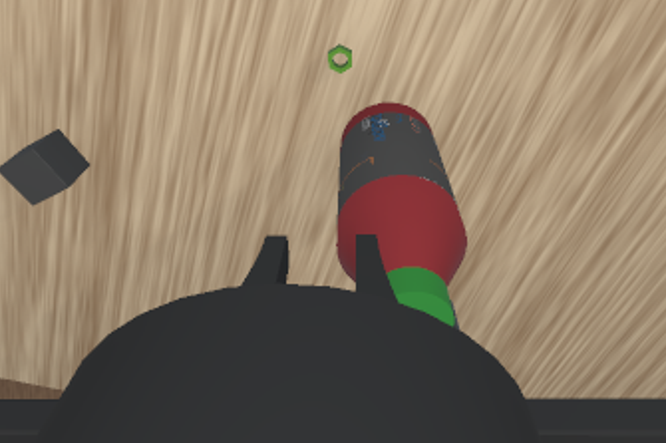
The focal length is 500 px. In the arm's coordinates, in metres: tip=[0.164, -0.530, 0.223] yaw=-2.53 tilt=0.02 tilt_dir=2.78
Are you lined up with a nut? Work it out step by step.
Nut: pixel (340, 66)
Where the gripper would land: (338, 53)
Gap right in the image ≈ 0.001 m
Gap up in the image ≈ -0.008 m
Image right, in the arm's axes = (cos(yaw), sin(yaw)) = (cos(-2.53), sin(-2.53)) = (-0.819, -0.574)
Image up, in the arm's axes = (-sin(yaw), cos(yaw)) = (0.574, -0.819)
Move = gap right × image right + gap up × image up = 0.001 × (-0.819, -0.574) + (-0.008) × (0.574, -0.819) = (-0.005, 0.006) m
New position = tip + move = (0.164, -0.530) + (-0.005, 0.006) = (0.159, -0.524) m
Distance to move = √((-0.005)² + 0.006²) = 0.008 m
Lined up (within 0.02 m)? 0.008 < 0.02, so yes
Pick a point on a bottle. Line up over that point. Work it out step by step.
Bottle: pixel (400, 205)
Where the gripper would land: (338, 53)
Gap right in the image ≈ 0.026 m
Gap up in the image ≈ -0.034 m
Image right, in the arm's axes = (cos(yaw), sin(yaw)) = (cos(-2.53), sin(-2.53)) = (-0.819, -0.574)
Image up, in the arm's axes = (-sin(yaw), cos(yaw)) = (0.574, -0.819)
Move = gap right × image right + gap up × image up = 0.026 × (-0.819, -0.574) + (-0.034) × (0.574, -0.819) = (-0.041, 0.013) m
New position = tip + move = (0.164, -0.530) + (-0.041, 0.013) = (0.123, -0.517) m
Distance to move = √((-0.041)² + 0.013²) = 0.043 m
Lined up to begin with (within 0.02 m)? 0.043 ≥ 0.02, so no
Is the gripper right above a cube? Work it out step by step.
Cube: pixel (44, 167)
Where the gripper would land: (338, 53)
Gap right in the image ≈ -0.166 m
Gap up in the image ≈ -0.054 m
Image right, in the arm's axes = (cos(yaw), sin(yaw)) = (cos(-2.53), sin(-2.53)) = (-0.819, -0.574)
Image up, in the arm's axes = (-sin(yaw), cos(yaw)) = (0.574, -0.819)
Move = gap right × image right + gap up × image up = -0.166 × (-0.819, -0.574) + (-0.054) × (0.574, -0.819) = (0.105, 0.140) m
New position = tip + move = (0.164, -0.530) + (0.105, 0.140) = (0.269, -0.390) m
Distance to move = √(0.105² + 0.140²) = 0.175 m
Lined up (within 0.02 m)? 0.175 ≥ 0.02, so no
